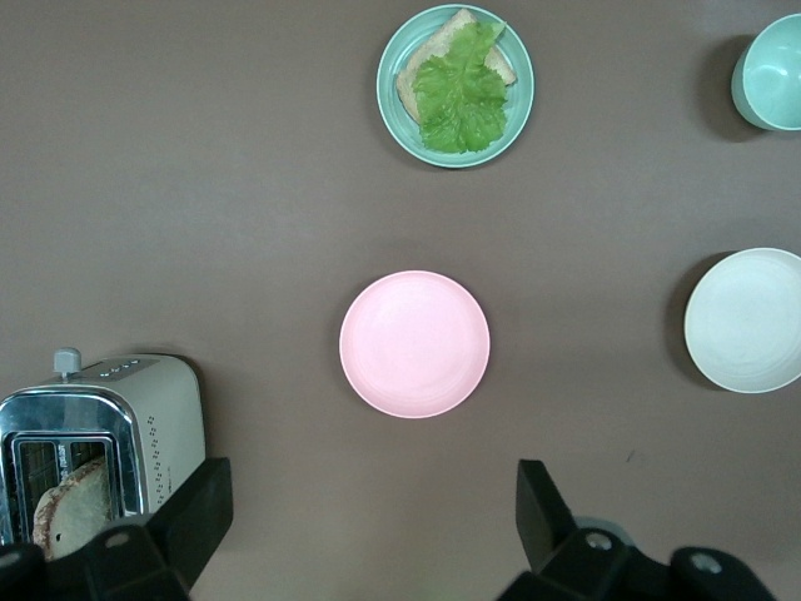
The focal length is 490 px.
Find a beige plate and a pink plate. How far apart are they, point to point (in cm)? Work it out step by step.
Beige plate: at (747, 322), depth ≈ 65.7 cm
Pink plate: at (414, 342), depth ≈ 65.8 cm
Gap in the image plane ≈ 45.6 cm
Depth gap = 65.8 - 65.7 = 0.1 cm
Distance = √(gap in the image plane² + depth gap²) = √(45.6² + 0.1²) = 45.6 cm
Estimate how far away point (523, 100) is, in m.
0.62
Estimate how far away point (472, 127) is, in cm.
61.6
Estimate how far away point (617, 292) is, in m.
0.66
